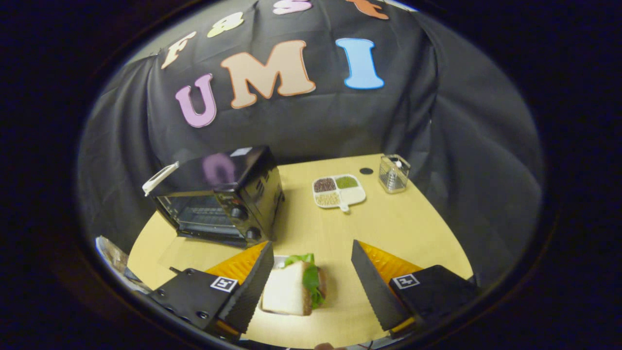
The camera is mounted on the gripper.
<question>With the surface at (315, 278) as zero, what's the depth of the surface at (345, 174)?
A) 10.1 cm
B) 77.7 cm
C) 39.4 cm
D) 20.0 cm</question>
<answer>C)</answer>
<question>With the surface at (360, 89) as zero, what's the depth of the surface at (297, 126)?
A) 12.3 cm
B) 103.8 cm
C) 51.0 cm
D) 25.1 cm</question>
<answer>A)</answer>
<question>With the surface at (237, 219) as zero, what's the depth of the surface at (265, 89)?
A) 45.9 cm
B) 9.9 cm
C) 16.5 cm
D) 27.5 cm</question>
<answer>D)</answer>
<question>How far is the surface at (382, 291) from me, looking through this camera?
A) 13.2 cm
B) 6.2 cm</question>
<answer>B)</answer>
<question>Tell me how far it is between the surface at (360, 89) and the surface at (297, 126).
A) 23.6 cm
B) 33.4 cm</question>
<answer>B)</answer>
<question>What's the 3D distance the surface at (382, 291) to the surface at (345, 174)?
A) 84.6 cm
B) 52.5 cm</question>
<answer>B)</answer>
